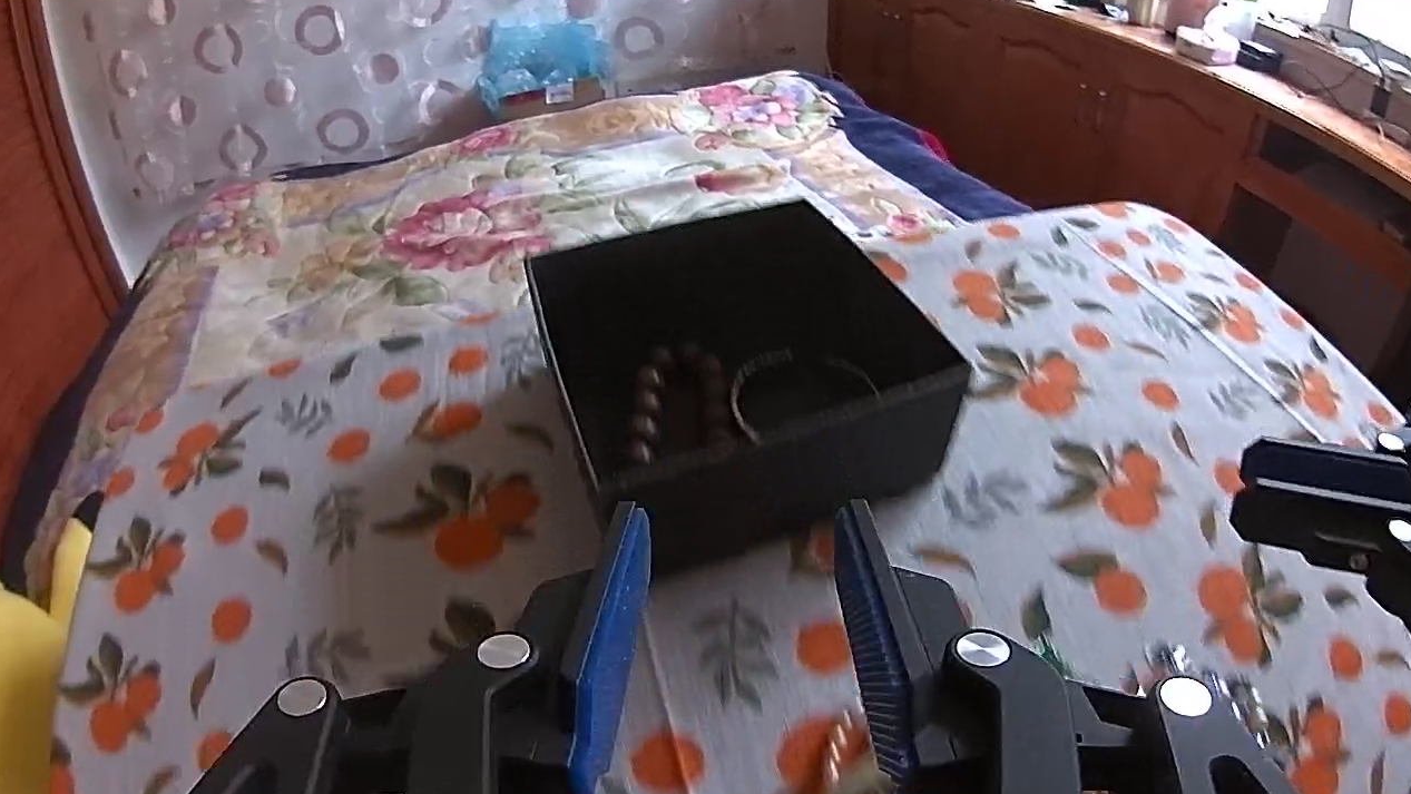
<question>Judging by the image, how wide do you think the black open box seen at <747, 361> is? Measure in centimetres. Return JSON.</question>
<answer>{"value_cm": 14.1}</answer>
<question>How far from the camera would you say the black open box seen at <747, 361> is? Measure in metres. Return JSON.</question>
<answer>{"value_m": 0.298}</answer>
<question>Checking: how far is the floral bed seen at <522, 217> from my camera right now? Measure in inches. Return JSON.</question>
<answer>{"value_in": 40.7}</answer>
